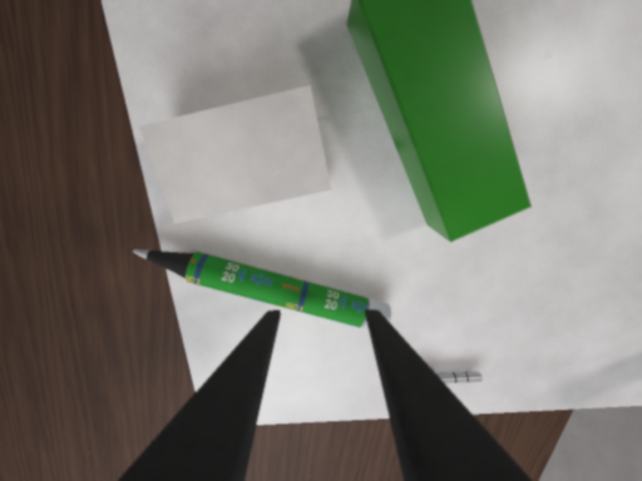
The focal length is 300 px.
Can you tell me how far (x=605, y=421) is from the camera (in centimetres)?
52.6

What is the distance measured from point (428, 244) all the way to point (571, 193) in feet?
0.260

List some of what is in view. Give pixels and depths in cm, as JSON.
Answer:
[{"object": "marker", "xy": [267, 287], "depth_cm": 15.9}, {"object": "block", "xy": [238, 155], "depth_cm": 12.7}]

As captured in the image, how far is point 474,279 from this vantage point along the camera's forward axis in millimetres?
175

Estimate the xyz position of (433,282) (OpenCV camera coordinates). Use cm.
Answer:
(6.6, 2.5, 17.6)

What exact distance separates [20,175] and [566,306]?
12.62 inches

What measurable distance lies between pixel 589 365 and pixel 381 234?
16.4cm

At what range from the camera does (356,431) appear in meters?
0.213

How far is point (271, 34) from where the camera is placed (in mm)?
139

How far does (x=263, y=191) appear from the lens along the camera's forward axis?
131mm

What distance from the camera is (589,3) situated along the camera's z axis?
13.5 cm

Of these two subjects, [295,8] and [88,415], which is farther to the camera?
[88,415]

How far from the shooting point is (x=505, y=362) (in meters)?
0.192

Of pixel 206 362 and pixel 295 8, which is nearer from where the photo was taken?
pixel 295 8

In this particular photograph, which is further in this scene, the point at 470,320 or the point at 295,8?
the point at 470,320

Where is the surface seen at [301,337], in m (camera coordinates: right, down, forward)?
(-0.012, 0.061, 0.188)

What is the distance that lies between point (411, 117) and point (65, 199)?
186 mm

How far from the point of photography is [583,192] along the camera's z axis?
6.30 inches
